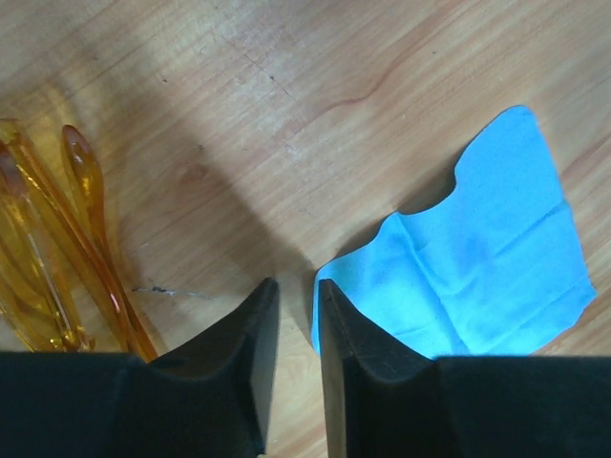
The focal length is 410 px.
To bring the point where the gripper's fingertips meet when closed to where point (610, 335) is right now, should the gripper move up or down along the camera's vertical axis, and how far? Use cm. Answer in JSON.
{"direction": "down", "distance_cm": 4.4}

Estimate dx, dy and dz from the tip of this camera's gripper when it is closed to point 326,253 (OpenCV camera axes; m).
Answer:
(0.011, -0.011, 0.005)

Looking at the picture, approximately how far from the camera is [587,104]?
166mm

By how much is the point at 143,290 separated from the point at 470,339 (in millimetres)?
154

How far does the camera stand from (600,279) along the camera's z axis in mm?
220

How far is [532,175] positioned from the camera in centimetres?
17.1

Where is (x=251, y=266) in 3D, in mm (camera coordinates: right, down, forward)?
(-19, 13, 146)

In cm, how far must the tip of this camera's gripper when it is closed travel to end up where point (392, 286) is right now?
4.5

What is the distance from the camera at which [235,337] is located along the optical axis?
8.8cm

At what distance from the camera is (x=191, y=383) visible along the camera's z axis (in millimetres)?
42

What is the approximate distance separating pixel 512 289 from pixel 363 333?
0.446 ft

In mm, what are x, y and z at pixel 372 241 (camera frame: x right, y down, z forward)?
(25, 5, 157)

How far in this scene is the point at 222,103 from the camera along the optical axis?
12.0 cm

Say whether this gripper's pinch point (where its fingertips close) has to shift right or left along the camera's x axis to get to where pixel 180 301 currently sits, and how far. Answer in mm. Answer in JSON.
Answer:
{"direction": "left", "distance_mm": 40}

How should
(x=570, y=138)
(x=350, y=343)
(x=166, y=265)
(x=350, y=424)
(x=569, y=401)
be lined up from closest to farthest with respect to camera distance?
1. (x=569, y=401)
2. (x=350, y=424)
3. (x=350, y=343)
4. (x=166, y=265)
5. (x=570, y=138)

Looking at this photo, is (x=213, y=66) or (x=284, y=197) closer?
(x=213, y=66)

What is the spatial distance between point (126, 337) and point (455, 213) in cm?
12.9

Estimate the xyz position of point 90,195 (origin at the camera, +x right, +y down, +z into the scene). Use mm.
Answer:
(-51, -8, 96)

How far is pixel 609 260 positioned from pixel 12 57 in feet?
0.867

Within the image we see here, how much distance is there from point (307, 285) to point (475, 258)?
7.7cm

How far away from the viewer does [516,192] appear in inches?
6.78

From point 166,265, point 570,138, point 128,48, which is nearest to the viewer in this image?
point 128,48

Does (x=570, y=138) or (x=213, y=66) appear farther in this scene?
(x=570, y=138)

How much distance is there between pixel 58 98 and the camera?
105mm

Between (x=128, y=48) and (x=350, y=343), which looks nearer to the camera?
(x=350, y=343)

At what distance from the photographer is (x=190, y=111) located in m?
0.117
